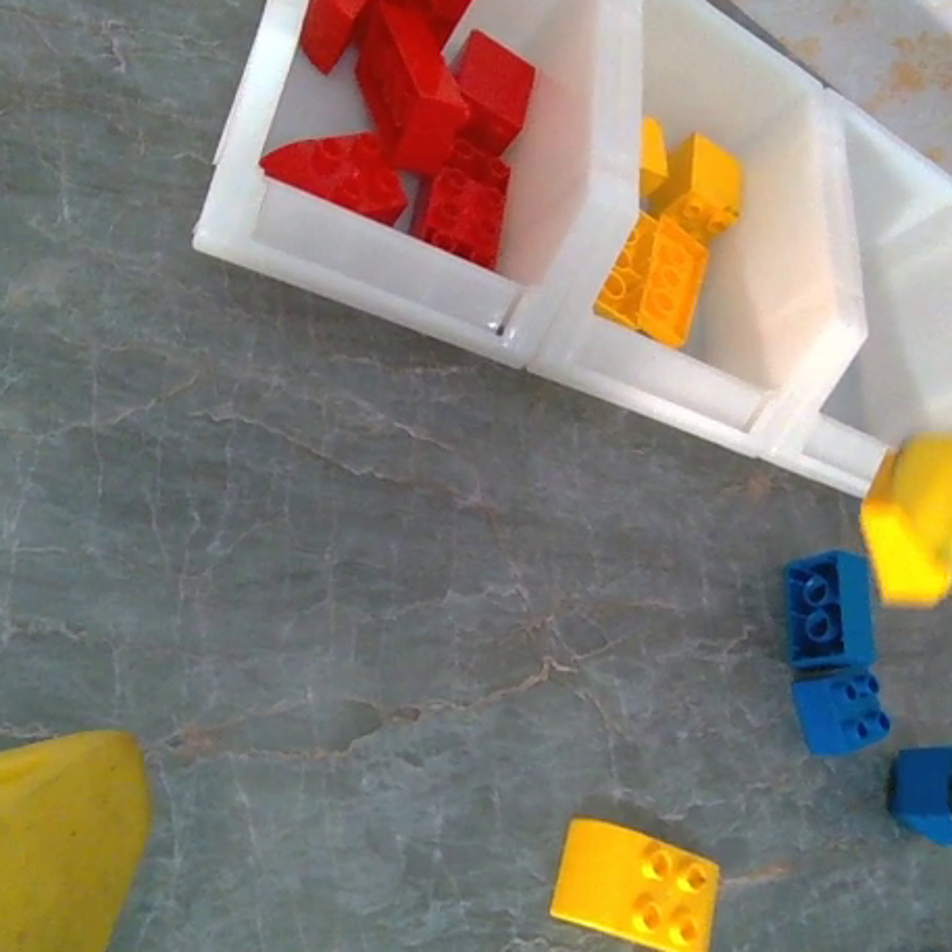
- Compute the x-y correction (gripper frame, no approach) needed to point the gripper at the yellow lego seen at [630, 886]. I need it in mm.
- 29 mm right / 171 mm down
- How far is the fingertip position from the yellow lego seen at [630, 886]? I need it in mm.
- Approximately 208 mm
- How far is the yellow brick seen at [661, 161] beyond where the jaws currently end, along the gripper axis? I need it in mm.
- Approximately 332 mm
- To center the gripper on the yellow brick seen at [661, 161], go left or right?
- Right
